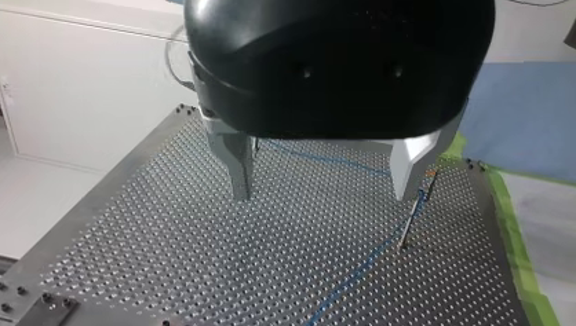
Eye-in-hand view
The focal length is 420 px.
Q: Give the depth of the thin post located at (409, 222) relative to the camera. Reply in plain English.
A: Maybe 0.74 m.
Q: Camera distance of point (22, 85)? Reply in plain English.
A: Somewhere near 1.78 m.
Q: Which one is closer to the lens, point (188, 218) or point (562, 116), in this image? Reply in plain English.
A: Pretty sure it's point (188, 218).
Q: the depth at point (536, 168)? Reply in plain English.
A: That's 1.17 m.
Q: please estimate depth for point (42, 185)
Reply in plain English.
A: It's 1.86 m away.
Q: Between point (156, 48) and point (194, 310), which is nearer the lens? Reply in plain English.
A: Looks like point (194, 310).
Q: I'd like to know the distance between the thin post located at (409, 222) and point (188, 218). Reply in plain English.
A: Around 0.40 m.
